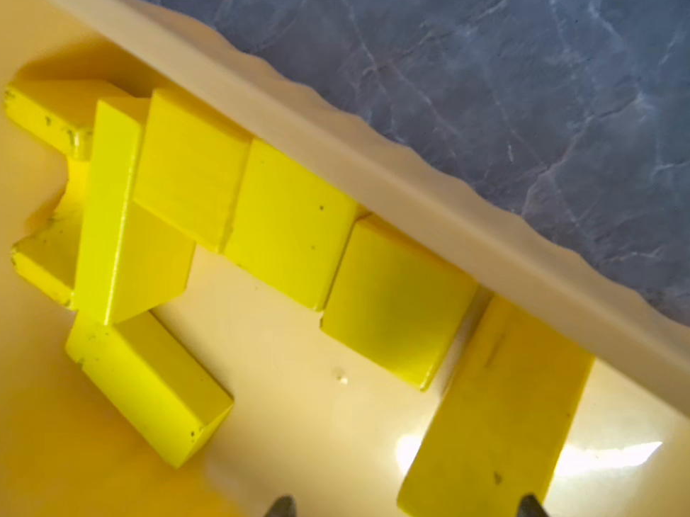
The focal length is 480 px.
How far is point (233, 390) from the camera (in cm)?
16.8
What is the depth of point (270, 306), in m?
0.15
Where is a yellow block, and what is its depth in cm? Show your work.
Pixel: (494, 440)
Endpoints: (439, 408), (556, 462)
Span in pixels = √((556 − 439)² + (462 − 408)²) = 129 px
True span ≈ 2.8 cm
Depth = focal length × true span / span in pixels = 480 × 2.8 / 129 = 10.4 cm
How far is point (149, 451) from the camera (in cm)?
17.2
